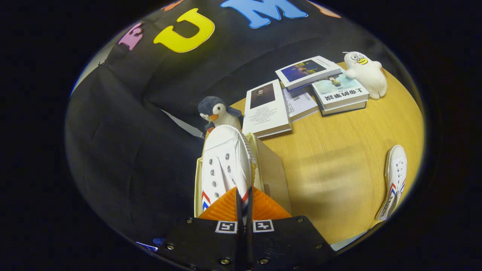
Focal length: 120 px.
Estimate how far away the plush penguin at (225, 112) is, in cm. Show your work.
Real span ≈ 15.6 cm
Endpoints: (199, 114), (241, 112)
Span in the image = √((241 − 199)² + (114 − 112)²) = 42 px
Distance = focal length × real span / span in the image = 120 × 15.6 / 42 = 44.6 cm
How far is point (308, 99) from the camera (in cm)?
37.5
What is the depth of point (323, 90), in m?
0.30
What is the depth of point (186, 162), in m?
0.87
